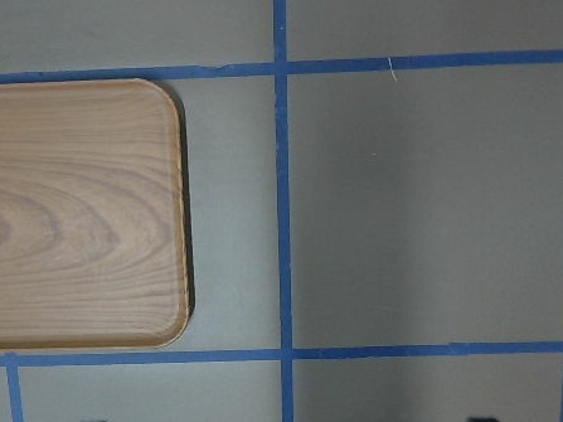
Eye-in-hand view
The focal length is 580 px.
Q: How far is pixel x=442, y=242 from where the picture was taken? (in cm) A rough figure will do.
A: 49 centimeters
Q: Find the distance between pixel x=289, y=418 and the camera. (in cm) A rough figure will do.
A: 52 centimeters
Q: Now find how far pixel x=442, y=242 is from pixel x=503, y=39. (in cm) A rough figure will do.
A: 17 centimeters
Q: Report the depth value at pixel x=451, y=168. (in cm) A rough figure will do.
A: 48 centimeters
